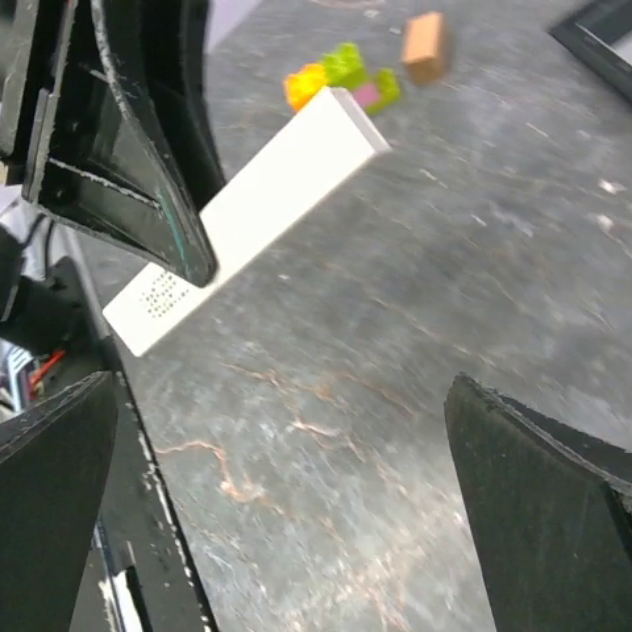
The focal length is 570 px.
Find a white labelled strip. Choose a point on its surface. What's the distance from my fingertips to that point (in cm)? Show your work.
Where the fingertips would meet: at (280, 382), depth ≈ 15.0 cm
White labelled strip: at (329, 141), depth ≈ 19.5 cm
Forward = object depth − fingertip depth = 19.5 − 15.0 = 4.5 cm
Right of the fingertips ≈ 1.6 cm
Down from the fingertips ≈ -7.7 cm
Straight-line distance = √(forward² + right² + down²) = √(4.5² + 1.6² + (-7.7)²) = 9.1 cm
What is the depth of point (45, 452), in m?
0.103
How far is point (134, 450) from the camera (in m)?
0.442
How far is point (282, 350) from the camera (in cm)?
41.2
